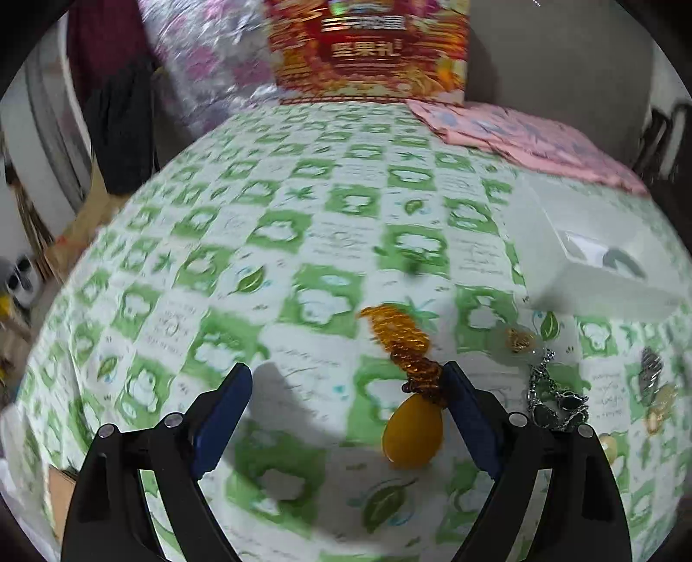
Operator: Given the spot at pixel x=239, y=298 and the spot at pixel x=370, y=234, return the one closer to the camera.
Robot: spot at pixel x=239, y=298
Operator: Assess if the spot at pixel x=171, y=193 is at a larger distance from the camera than the spot at pixel x=565, y=330.
Robot: Yep
Operator: How far is the spot at pixel x=171, y=193 from the spot at pixel x=397, y=266 (millimetres)? Just the number.
Robot: 273
Operator: Guess how far the spot at pixel x=148, y=194 is from the lens. [millimetres] Just the number.
Robot: 256
